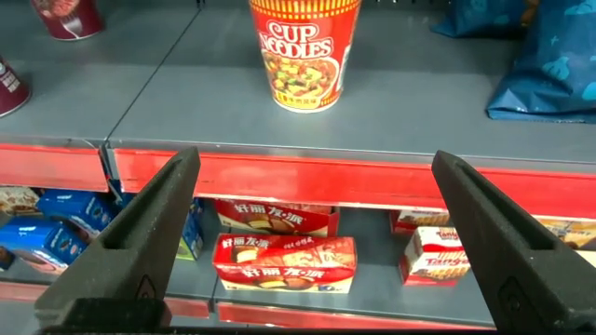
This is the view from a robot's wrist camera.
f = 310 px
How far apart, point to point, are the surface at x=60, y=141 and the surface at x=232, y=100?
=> 0.157 m
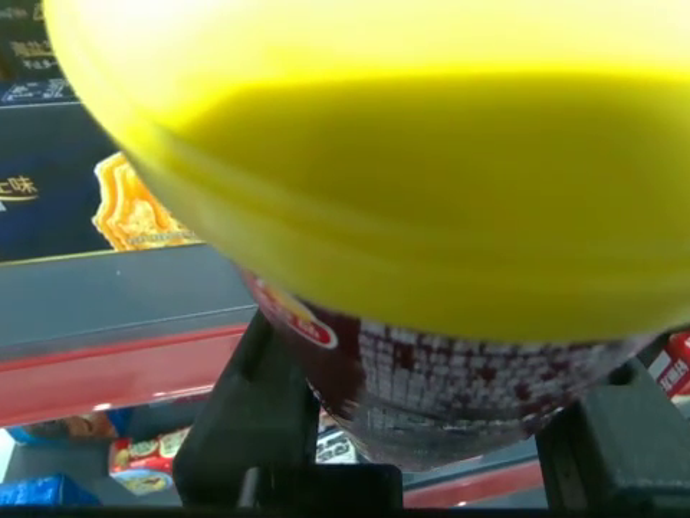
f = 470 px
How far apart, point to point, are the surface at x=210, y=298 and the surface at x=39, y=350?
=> 0.092 m
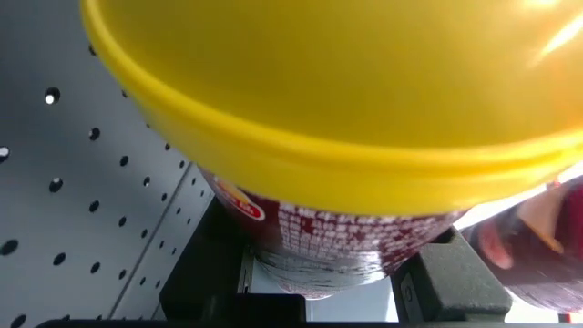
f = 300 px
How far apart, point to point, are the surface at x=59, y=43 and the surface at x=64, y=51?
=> 0.003 m
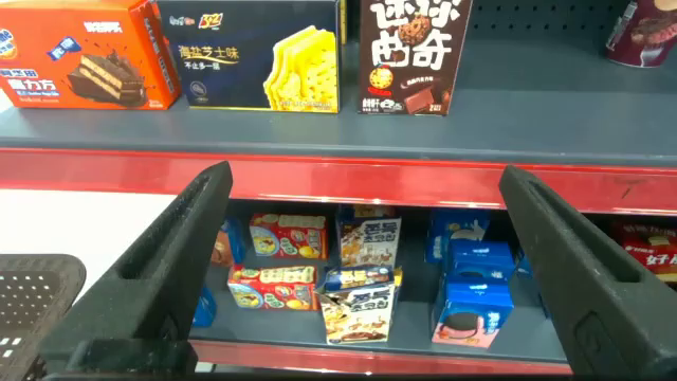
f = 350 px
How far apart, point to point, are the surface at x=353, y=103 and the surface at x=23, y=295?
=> 0.333 m
